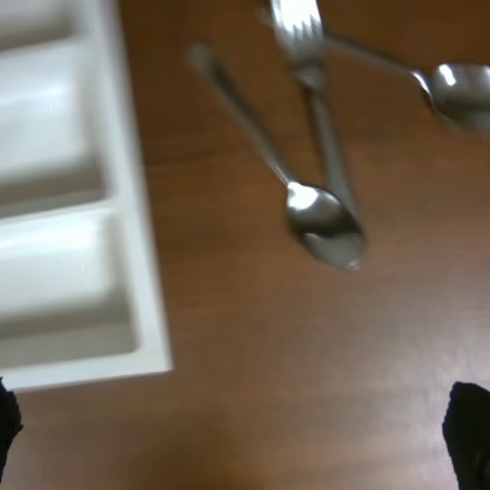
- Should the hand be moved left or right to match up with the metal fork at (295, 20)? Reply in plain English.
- The metal fork at (295, 20)? right.
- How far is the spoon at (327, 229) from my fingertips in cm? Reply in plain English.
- 26.0 cm away.
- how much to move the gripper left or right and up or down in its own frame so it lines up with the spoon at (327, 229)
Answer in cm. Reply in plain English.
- Shift 7.5 cm right and 6.5 cm down.
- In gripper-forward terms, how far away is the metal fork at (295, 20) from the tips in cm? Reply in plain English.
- That'd be 29.0 cm.
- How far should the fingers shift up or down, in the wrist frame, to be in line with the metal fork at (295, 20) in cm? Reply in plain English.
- About 7.7 cm up.
